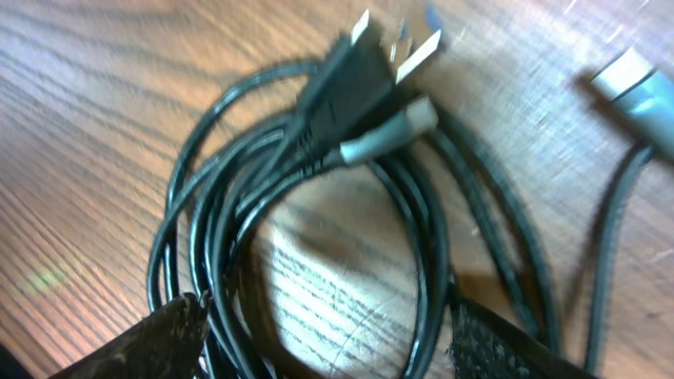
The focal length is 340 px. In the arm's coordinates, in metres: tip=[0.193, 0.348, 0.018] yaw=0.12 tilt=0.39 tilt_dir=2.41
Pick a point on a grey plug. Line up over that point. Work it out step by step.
Grey plug: pixel (630, 81)
Where the gripper would land: (353, 277)
Gap right in the picture ≈ 0.074 m
Gap up in the picture ≈ 0.064 m
Picture right, in the arm's axes = (cos(yaw), sin(yaw)) = (cos(0.12), sin(0.12)) = (0.993, 0.120)
Picture up, in the arm's axes = (-sin(yaw), cos(yaw)) = (-0.120, 0.993)
Move = gap right × picture right + gap up × picture up = 0.074 × (0.993, 0.120) + 0.064 × (-0.120, 0.993) = (0.066, 0.072) m
Target = tip + move = (0.193, 0.348) + (0.066, 0.072) = (0.259, 0.420) m
Distance to move = √(0.066² + 0.072²) = 0.098 m
Lined up already (within 0.02 m)? 0.098 ≥ 0.02, so no
